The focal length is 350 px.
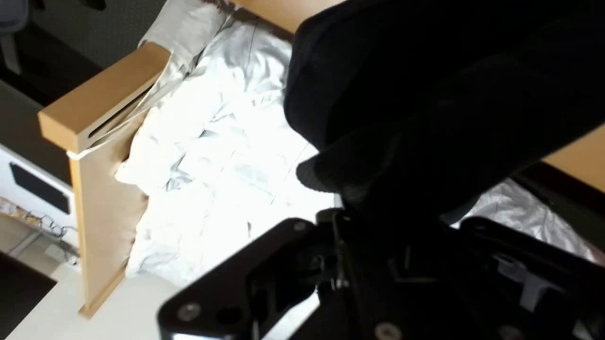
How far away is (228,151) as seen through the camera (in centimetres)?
87.8

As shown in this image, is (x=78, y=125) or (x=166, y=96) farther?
(x=166, y=96)

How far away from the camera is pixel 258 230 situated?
41.50 inches

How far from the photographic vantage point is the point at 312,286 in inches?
4.89

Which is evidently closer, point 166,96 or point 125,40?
point 166,96

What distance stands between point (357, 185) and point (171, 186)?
874 mm

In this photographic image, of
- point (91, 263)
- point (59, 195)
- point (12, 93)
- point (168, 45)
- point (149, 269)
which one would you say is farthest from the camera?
point (12, 93)

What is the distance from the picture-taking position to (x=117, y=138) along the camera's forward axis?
0.71 metres

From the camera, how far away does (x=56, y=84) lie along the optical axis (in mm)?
2072

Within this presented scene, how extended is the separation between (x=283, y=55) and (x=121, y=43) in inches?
50.91

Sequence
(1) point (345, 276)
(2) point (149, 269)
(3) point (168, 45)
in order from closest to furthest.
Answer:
(1) point (345, 276) < (3) point (168, 45) < (2) point (149, 269)

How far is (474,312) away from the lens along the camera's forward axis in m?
0.08

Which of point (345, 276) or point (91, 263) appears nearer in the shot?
point (345, 276)

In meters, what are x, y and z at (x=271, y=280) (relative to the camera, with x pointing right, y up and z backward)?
(-0.010, -0.032, -0.100)

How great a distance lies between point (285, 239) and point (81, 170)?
684 millimetres

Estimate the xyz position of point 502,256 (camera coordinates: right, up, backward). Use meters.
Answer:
(0.063, -0.027, -0.110)

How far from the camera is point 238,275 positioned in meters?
0.10

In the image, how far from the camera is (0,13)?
41.00 inches

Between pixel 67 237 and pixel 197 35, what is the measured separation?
4.484 feet

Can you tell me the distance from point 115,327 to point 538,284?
6.219ft

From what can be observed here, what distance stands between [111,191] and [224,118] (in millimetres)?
339

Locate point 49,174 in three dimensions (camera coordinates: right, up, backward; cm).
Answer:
(-99.9, -1.4, -136.3)

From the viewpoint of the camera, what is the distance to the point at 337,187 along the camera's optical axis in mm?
136
